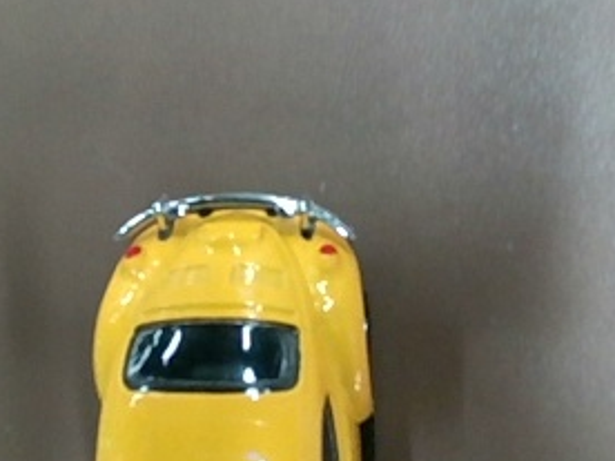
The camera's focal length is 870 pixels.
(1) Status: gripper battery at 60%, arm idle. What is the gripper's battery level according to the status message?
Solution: The gripper's battery is at 60%.
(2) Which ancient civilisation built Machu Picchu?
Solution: Machu Picchu was built by the Inca.
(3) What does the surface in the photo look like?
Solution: It is a plain, smooth, brownish-grey surface.
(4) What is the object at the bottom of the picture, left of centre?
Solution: It is a yellow toy car.
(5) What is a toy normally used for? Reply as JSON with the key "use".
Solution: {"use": "playing"}
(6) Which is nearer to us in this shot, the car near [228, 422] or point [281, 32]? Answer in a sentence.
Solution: Pretty sure it's the car near [228, 422].
